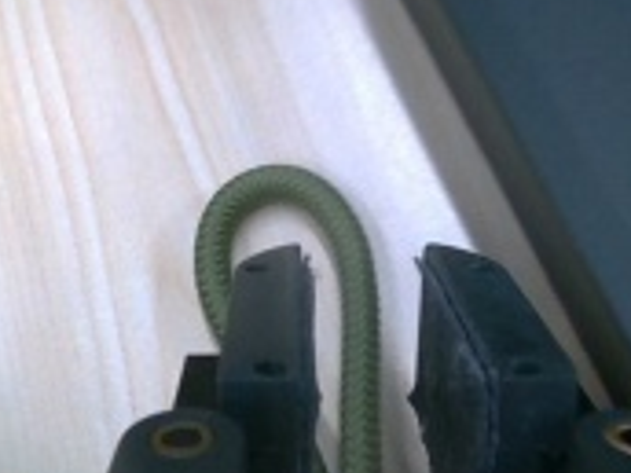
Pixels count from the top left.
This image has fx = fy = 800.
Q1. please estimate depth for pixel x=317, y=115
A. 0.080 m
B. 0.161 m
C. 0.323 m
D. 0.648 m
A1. B

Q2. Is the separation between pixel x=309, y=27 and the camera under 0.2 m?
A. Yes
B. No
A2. A

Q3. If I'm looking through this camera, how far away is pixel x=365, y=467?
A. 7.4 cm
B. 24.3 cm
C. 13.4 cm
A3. C

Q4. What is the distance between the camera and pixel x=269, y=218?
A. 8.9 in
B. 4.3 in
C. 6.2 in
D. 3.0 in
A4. C

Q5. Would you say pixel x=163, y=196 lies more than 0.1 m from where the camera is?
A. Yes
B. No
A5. A

